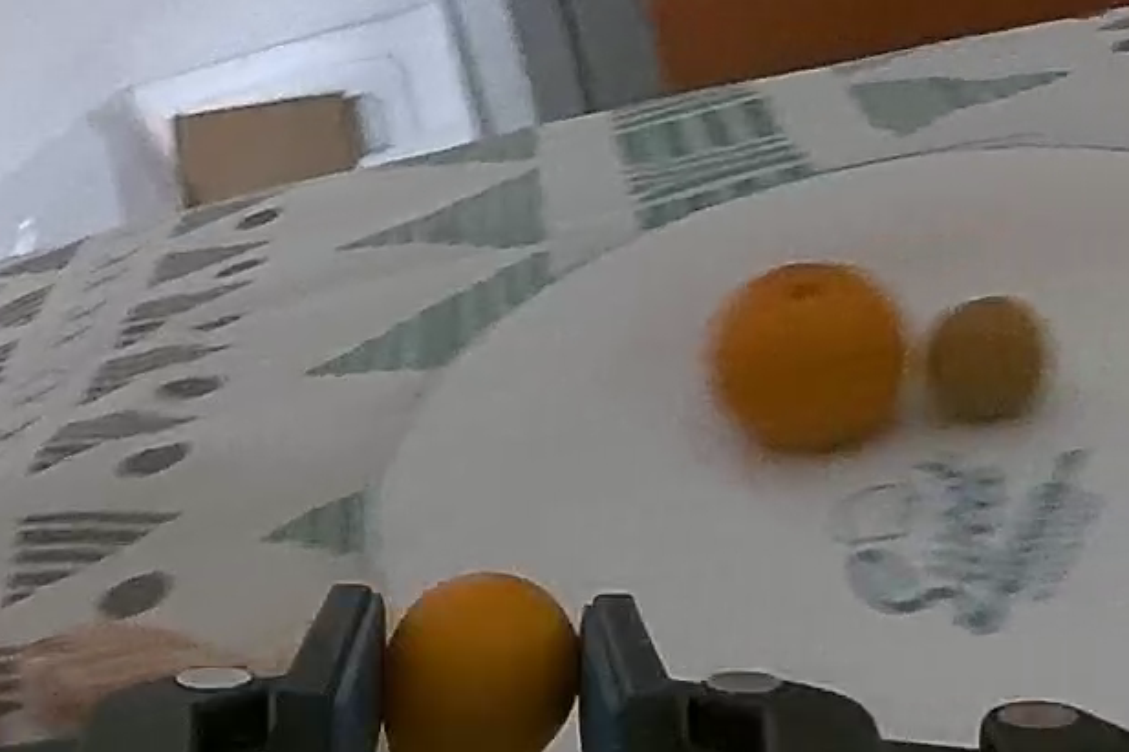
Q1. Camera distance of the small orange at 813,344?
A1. Close to 27.6 cm.

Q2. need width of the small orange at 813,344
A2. Close to 4.1 cm.

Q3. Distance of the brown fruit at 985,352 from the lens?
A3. Maybe 27.3 cm.

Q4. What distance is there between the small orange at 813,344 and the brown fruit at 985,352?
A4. ~3.7 cm

